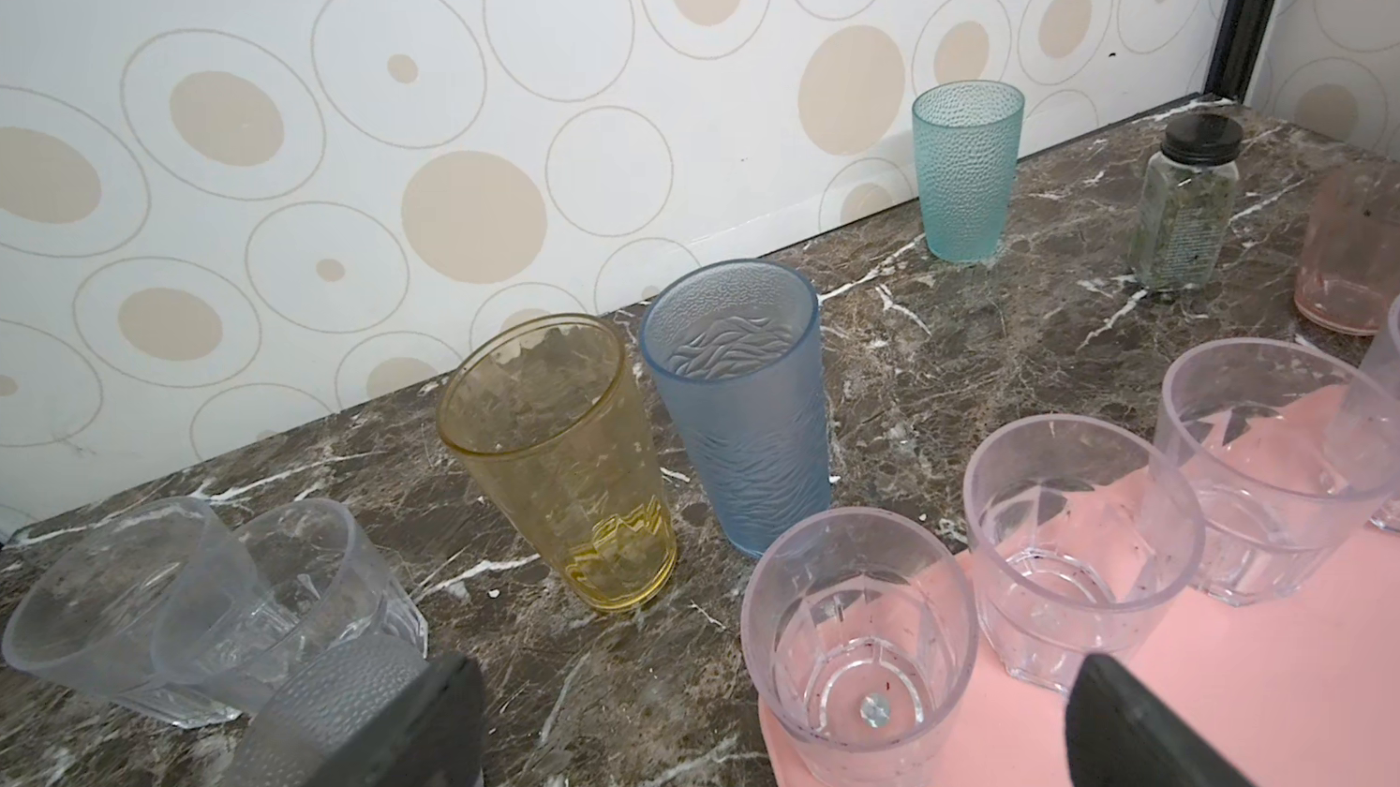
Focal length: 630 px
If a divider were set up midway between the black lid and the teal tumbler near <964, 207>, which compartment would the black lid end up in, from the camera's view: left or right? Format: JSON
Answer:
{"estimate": "right"}
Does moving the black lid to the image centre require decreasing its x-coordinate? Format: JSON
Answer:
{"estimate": "yes"}
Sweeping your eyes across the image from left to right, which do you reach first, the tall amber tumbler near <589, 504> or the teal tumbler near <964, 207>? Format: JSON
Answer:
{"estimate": "the tall amber tumbler"}
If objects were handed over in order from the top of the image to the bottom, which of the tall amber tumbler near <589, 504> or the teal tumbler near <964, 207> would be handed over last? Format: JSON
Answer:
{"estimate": "the tall amber tumbler"}
